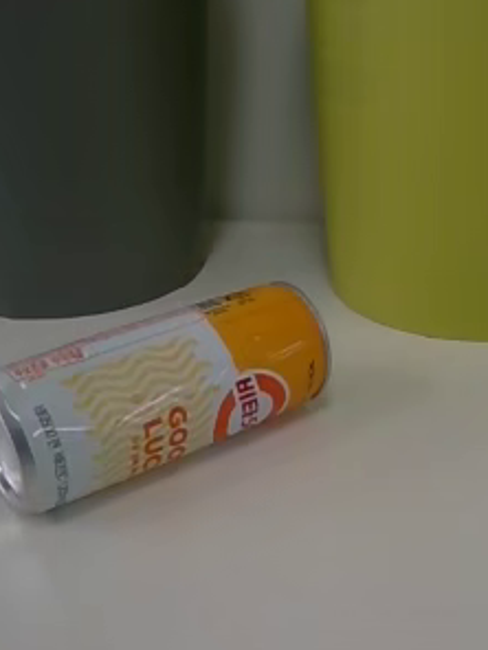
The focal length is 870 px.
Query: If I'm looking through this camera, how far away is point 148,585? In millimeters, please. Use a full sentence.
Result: The camera sees point 148,585 at a depth of 273 millimeters.
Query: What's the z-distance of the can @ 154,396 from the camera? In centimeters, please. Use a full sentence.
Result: The can @ 154,396 sits 30.8 centimeters from the camera.
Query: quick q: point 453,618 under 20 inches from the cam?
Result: Yep
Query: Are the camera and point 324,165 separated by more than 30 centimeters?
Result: Yep
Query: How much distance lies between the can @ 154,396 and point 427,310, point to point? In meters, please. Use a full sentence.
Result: The direct distance between the can @ 154,396 and point 427,310 works out to 0.172 meters.
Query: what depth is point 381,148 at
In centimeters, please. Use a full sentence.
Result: The estimated depth of point 381,148 from the camera is 40.6 centimeters.
